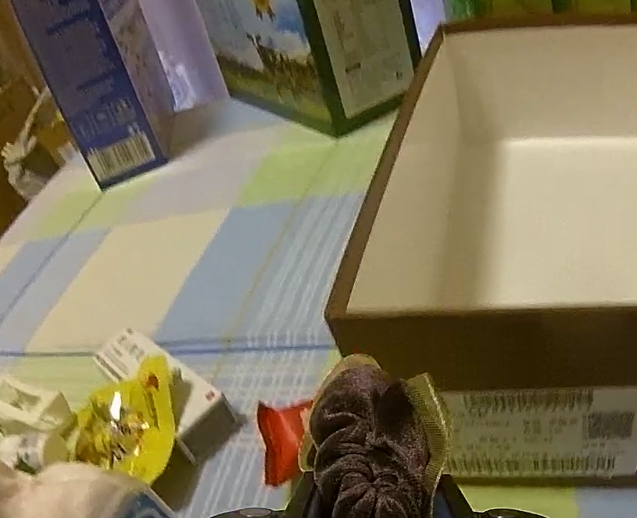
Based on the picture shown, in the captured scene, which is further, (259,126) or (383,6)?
(259,126)

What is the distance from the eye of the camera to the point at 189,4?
1.538 meters

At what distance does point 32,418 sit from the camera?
1.178 ft

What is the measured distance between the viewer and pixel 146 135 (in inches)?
25.66

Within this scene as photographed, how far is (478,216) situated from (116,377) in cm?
28.1

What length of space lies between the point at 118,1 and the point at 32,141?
0.713 meters

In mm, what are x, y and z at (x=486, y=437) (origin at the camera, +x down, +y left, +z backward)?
(73, -70, -229)

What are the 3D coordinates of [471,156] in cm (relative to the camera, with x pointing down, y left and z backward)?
(-9.1, -13.0, -49.1)

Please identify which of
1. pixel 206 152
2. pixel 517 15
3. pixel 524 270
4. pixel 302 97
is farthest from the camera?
pixel 206 152

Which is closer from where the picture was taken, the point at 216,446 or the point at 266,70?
the point at 216,446

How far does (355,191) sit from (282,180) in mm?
88

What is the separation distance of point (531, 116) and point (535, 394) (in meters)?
0.340

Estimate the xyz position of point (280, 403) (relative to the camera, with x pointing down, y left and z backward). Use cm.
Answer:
(8.5, 2.3, -34.2)

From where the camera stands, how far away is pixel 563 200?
0.414 meters

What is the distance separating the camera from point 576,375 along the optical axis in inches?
7.55

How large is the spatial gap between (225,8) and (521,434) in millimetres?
595

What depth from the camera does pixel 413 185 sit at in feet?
1.081

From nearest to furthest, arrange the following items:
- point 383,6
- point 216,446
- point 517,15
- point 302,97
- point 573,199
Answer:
point 216,446 → point 573,199 → point 517,15 → point 383,6 → point 302,97

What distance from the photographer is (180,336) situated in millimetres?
420

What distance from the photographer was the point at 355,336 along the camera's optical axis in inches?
8.31

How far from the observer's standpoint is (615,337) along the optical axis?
17.7cm

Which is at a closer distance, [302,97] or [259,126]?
[302,97]

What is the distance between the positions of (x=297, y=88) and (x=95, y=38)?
229 millimetres
